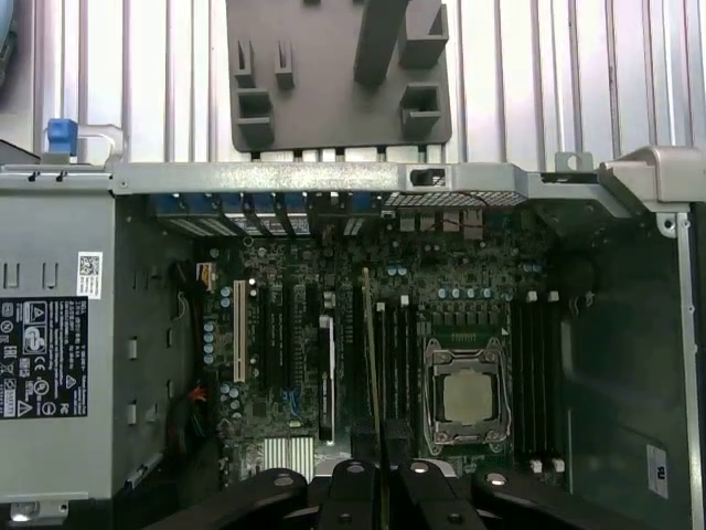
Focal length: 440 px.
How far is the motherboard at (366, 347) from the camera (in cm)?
38.9
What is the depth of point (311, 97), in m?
0.410
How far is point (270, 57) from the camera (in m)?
0.408
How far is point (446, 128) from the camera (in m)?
0.421
